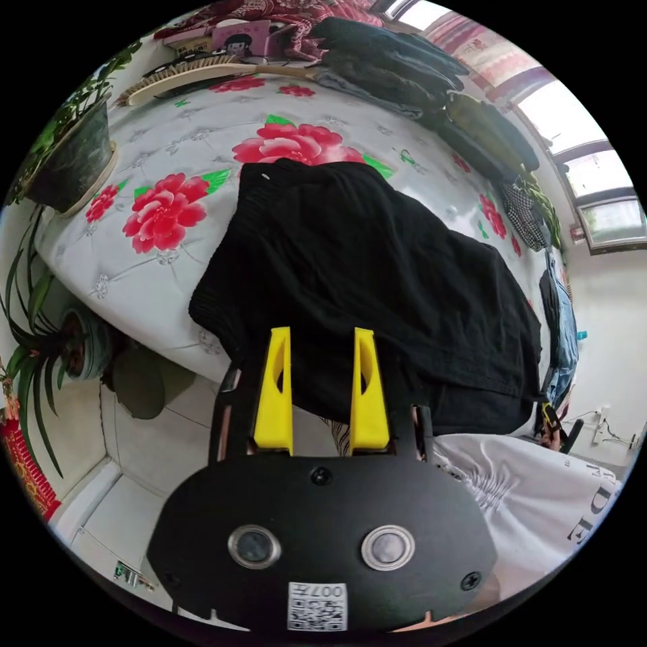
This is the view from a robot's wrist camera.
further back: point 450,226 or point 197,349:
Point 450,226
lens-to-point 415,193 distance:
0.292 m
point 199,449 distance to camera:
0.944 m
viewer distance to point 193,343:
0.195 m
